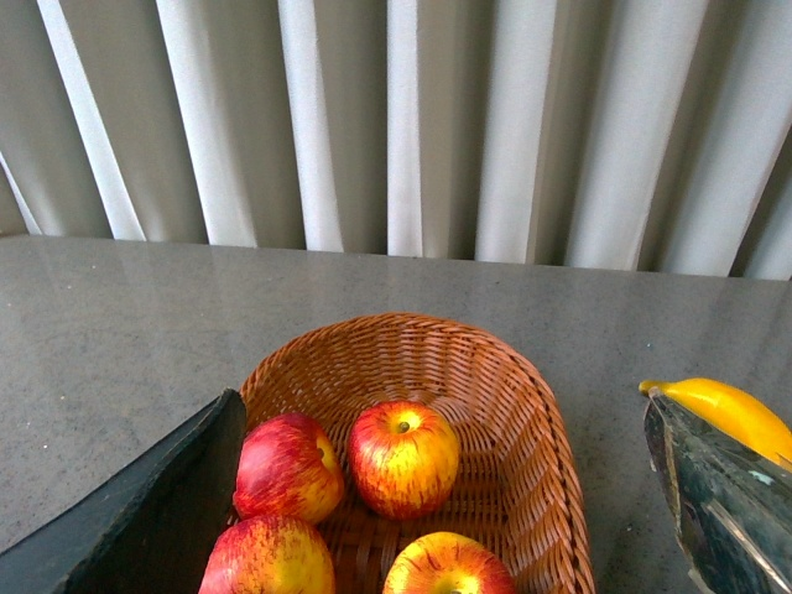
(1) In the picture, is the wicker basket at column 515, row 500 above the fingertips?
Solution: no
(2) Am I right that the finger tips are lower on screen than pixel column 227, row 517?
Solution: no
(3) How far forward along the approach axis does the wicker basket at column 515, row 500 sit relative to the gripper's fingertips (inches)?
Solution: 5.4
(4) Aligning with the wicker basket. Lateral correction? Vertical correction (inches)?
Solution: right 2.8, then down 8.0
